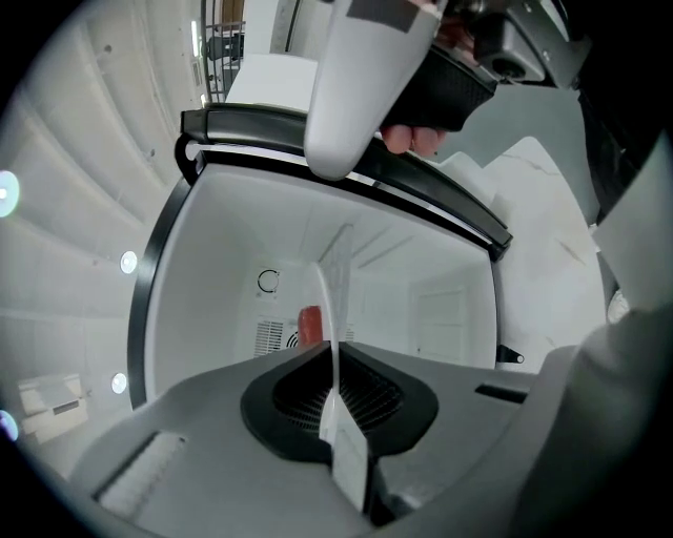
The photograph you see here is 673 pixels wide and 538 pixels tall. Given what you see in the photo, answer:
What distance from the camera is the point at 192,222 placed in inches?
4.17

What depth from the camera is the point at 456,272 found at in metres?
0.259

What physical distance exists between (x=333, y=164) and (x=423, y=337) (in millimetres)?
375

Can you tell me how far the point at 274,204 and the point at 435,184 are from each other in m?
0.168

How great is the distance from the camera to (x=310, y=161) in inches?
2.58

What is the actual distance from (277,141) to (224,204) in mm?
89

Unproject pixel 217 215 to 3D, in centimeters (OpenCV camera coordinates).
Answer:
(-12.3, -5.4, 13.8)

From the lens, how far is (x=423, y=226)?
16.8cm

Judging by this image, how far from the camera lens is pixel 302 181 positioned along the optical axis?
0.436 feet

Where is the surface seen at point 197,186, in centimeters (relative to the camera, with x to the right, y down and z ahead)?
(-12.1, -7.1, 10.3)

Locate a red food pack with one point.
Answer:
[310,325]

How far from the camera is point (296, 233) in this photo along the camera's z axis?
8.35 inches

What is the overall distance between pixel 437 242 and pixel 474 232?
0.248 ft

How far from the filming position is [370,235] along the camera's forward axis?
7.91 inches

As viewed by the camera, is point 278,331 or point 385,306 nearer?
point 278,331

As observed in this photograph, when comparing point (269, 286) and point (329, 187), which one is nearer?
point (329, 187)

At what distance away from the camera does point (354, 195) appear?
5.78 inches

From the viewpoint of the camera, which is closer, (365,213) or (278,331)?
(365,213)
